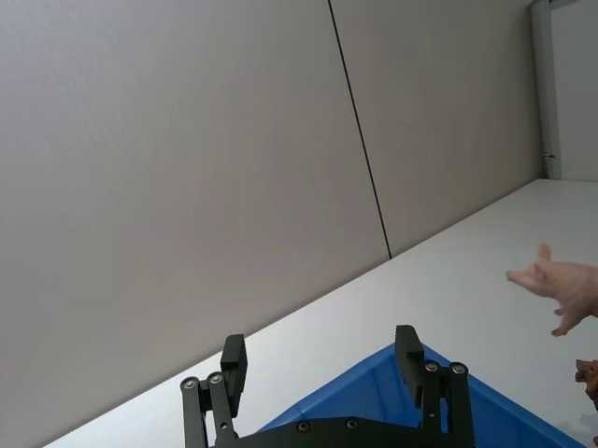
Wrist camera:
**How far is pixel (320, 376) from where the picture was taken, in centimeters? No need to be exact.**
About 43 cm.

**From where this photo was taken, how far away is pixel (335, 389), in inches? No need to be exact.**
About 12 in.

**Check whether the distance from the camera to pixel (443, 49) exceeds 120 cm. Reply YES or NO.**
NO.

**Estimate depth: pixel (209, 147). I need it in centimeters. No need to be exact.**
About 49 cm.

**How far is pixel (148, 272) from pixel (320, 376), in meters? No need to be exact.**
About 0.25 m.

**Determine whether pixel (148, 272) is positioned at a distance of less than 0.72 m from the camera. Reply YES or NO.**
YES.

